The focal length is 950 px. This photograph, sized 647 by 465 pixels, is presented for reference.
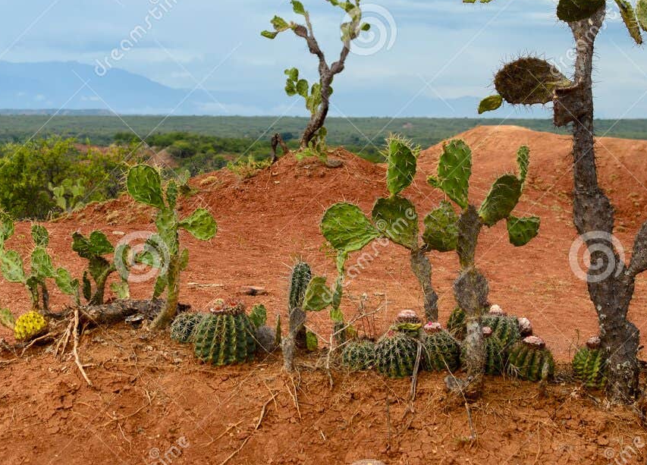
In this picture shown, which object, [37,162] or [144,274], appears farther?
[37,162]

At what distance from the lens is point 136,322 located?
6415 millimetres

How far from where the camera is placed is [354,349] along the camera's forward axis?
5.72 metres

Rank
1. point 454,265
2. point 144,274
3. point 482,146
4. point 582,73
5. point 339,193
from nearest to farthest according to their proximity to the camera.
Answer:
point 582,73, point 144,274, point 454,265, point 339,193, point 482,146

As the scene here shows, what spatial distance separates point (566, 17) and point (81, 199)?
1511 cm

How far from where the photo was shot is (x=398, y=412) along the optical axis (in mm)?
5349

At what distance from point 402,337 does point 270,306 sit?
381 cm

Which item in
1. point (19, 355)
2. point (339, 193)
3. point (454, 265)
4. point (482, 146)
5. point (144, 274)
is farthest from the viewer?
point (482, 146)

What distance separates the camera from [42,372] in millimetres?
5882

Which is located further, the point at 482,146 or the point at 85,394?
the point at 482,146

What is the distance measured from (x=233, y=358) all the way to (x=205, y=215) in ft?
3.08

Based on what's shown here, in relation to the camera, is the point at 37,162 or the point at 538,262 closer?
the point at 538,262

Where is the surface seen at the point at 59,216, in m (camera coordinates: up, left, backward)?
(0.25, 4.25, -15.10)

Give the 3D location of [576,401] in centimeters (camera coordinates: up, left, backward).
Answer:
(-92, -138, -543)

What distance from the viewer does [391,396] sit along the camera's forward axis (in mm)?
5459

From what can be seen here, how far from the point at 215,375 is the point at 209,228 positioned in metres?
0.98

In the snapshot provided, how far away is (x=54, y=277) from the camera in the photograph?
6.34m

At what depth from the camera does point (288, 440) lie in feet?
17.2

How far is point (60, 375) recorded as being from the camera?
579 cm

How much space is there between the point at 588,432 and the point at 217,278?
253 inches

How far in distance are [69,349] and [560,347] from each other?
4345 millimetres

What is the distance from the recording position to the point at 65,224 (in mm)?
14072

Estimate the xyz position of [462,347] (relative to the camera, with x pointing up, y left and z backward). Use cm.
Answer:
(-66, -80, -566)
